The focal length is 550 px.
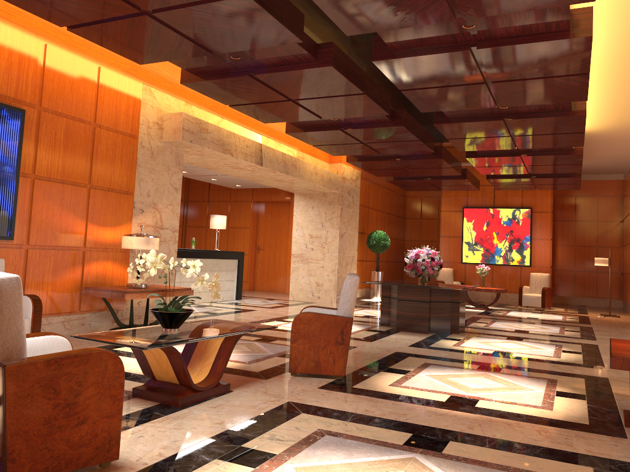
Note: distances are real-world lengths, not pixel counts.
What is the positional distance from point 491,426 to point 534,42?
3.60 meters

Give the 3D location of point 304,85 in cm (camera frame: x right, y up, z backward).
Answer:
(-13, 164, -693)

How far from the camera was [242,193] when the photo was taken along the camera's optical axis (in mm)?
16420

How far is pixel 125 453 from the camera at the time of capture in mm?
2946

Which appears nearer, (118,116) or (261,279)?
(118,116)

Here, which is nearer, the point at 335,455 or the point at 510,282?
the point at 335,455

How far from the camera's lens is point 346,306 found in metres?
5.09

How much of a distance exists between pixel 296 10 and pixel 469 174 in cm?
991

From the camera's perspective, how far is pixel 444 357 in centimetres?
642

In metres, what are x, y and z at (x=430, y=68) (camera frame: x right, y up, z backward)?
(1.30, 1.64, -6.11)

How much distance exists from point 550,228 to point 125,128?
12675mm

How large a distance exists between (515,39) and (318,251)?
353 inches

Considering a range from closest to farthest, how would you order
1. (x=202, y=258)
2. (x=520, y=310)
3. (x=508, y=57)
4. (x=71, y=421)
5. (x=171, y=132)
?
(x=71, y=421)
(x=508, y=57)
(x=171, y=132)
(x=202, y=258)
(x=520, y=310)

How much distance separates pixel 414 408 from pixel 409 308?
455 centimetres

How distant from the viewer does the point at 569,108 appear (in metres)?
7.70

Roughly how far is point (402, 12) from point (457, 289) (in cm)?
471

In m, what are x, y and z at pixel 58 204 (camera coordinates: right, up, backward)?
(-3.07, 0.12, -6.52)

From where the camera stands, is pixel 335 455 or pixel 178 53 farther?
pixel 178 53

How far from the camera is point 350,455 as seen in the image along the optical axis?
3.08m

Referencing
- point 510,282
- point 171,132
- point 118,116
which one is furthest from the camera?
point 510,282

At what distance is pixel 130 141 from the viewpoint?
7571 millimetres

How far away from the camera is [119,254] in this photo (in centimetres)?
741

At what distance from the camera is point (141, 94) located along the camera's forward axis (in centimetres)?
778
